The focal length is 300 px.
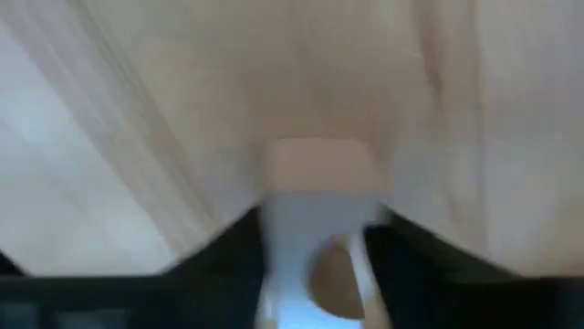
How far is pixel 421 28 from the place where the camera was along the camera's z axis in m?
0.08

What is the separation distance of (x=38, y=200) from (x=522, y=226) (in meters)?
0.17

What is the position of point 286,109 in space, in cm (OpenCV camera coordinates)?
(-0.1, -1.6, 8.8)

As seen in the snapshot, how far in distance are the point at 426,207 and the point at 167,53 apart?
3.77 inches

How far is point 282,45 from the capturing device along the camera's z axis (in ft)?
0.26

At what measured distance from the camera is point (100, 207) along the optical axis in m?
0.10

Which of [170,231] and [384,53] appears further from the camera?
[170,231]

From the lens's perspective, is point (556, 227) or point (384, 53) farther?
point (556, 227)

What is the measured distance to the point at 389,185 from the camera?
0.10 m

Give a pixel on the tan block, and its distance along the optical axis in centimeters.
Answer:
(319, 167), 8.4 centimeters

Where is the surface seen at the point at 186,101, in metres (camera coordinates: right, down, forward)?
(-0.030, -0.018, 0.087)

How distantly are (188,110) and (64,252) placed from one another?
7.7cm

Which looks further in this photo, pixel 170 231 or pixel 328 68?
pixel 170 231

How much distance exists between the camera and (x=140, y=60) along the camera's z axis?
0.08m

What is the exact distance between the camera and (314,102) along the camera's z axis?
8.6 cm

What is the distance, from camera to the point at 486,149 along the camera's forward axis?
92 millimetres

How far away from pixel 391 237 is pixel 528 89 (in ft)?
0.19

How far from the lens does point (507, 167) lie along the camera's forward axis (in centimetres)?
9.5
